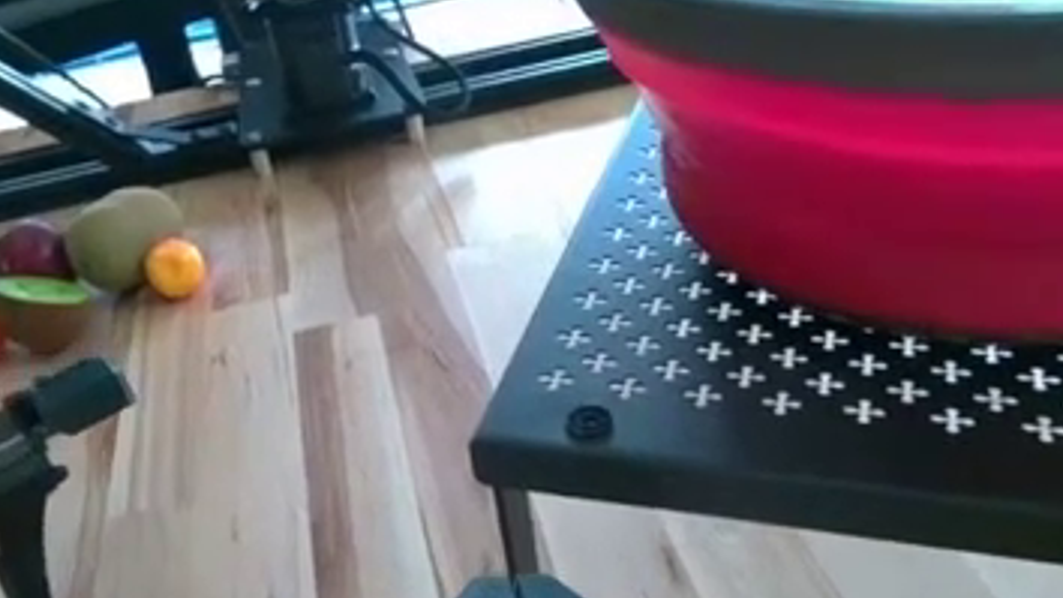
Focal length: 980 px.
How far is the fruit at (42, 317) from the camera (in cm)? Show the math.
Physical span: about 4.0 cm
Edges: (42, 277), (42, 353)
Span in pixels = 353 - 277 = 76 px
Distance from the camera = focal length * physical span / span in pixels = 980 * 4.0 / 76 = 51.6 cm
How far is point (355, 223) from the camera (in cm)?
58.2
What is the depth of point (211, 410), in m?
0.462
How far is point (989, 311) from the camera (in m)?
0.184
